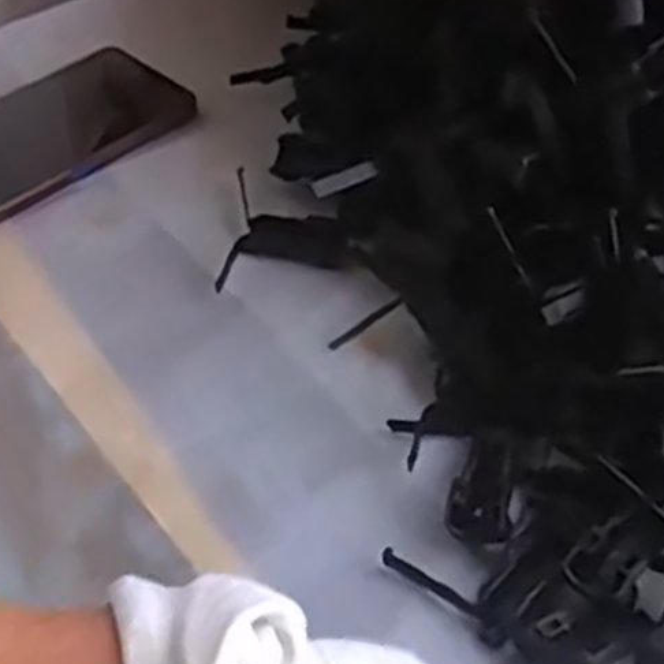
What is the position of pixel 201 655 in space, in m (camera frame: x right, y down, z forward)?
(-0.025, 0.063, 0.212)

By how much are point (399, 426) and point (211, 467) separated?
0.243 feet

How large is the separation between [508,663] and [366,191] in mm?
219

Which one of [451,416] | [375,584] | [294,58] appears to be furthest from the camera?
[294,58]

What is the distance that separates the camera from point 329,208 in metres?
0.494

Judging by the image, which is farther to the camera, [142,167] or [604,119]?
[142,167]

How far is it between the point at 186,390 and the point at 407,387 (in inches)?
3.51

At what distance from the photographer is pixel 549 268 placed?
1.365ft

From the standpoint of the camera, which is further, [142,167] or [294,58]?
[294,58]

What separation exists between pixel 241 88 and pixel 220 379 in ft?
0.654

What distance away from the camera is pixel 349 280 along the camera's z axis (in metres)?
0.481

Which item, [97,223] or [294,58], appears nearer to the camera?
[97,223]

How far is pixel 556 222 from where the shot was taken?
1.370 ft

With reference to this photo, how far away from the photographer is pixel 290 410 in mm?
434

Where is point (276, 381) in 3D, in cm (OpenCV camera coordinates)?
(-2.3, 2.0, 44.4)

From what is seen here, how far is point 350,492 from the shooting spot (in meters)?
0.403

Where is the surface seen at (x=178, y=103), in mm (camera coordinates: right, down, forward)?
(-81, -121, 570)

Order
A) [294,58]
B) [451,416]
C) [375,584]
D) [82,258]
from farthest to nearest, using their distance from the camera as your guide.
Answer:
[294,58], [82,258], [451,416], [375,584]

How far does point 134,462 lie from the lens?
0.414 metres

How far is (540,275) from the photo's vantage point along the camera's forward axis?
0.418 meters

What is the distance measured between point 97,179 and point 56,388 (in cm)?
13.1

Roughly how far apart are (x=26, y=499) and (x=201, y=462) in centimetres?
6.8

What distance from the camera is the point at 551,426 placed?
0.412 metres
